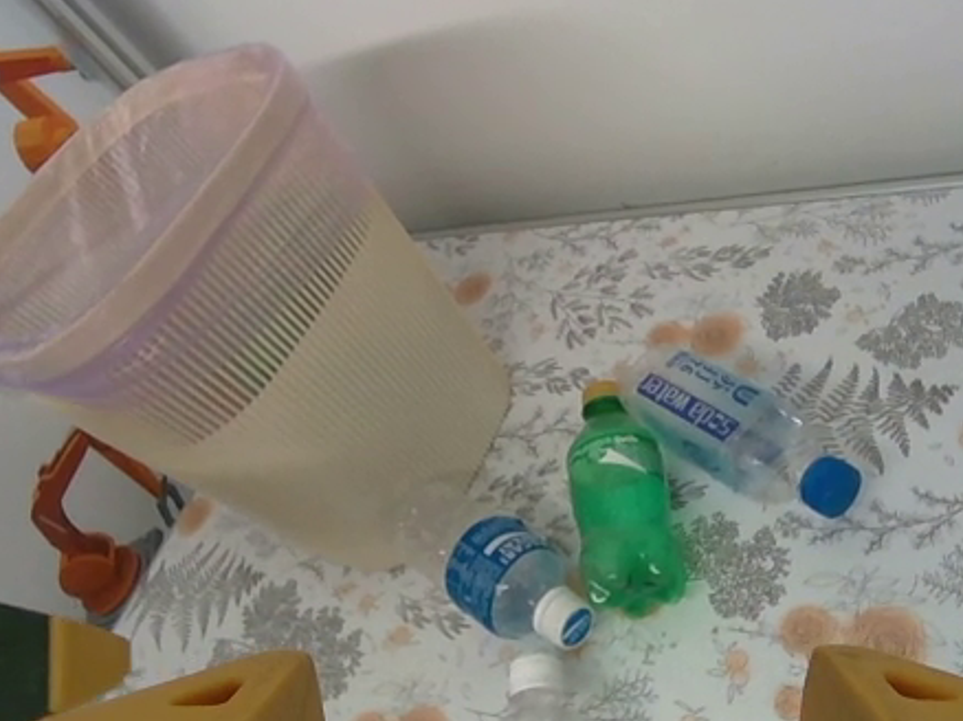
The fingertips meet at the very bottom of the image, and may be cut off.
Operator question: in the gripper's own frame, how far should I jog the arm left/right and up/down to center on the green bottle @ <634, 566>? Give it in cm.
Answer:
Go 4.3 centimeters right and 23.9 centimeters down.
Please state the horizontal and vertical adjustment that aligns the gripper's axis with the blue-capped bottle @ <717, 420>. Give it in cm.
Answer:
Move 9.4 centimeters right and 17.7 centimeters down.
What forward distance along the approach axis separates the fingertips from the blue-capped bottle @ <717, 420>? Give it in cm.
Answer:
That'd be 37.6 centimeters.
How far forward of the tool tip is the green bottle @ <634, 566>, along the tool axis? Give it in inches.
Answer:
12.6 inches forward.
